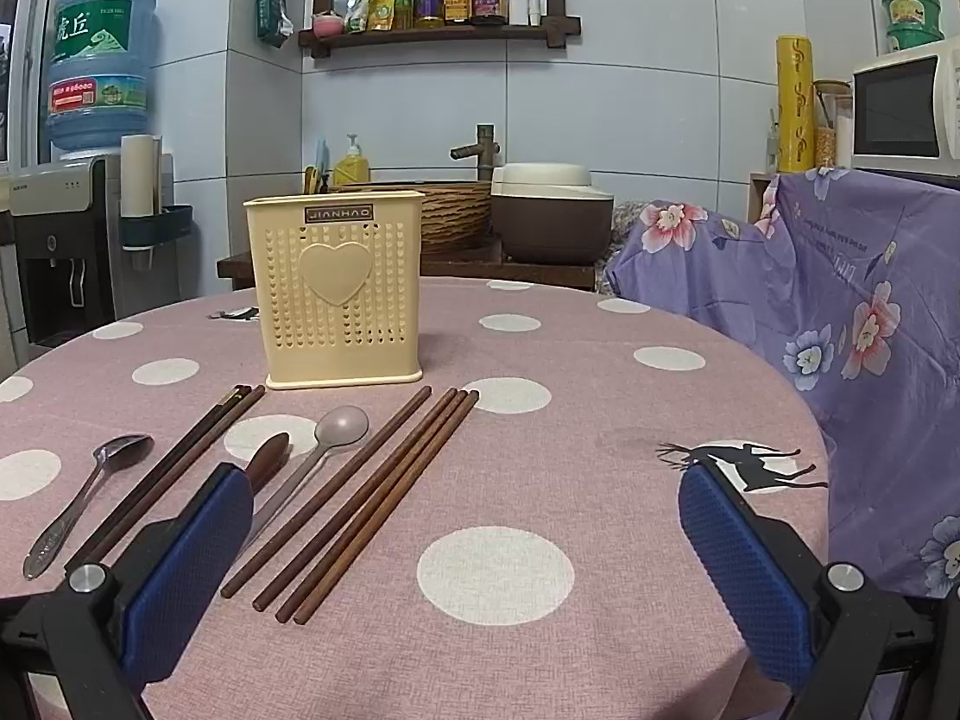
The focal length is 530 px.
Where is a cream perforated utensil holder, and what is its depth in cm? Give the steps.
Pixel: (336, 265)
Edge pixels: (256, 294), (418, 284)
Span in pixels = sqrt((418 - 256)^2 + (294 - 284)^2) = 162 px
Actual span ≈ 13.0 cm
Distance = focal length * actual span / span in pixels = 530 * 13.0 / 162 = 42.5 cm
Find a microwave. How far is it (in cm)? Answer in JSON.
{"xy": [893, 124], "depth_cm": 72.8}
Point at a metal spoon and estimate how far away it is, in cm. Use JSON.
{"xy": [120, 451], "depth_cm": 28.7}
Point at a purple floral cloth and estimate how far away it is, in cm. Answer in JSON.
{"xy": [902, 319], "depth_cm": 57.8}
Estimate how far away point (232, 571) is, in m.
0.211
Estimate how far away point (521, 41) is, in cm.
129.5
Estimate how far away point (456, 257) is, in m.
1.039
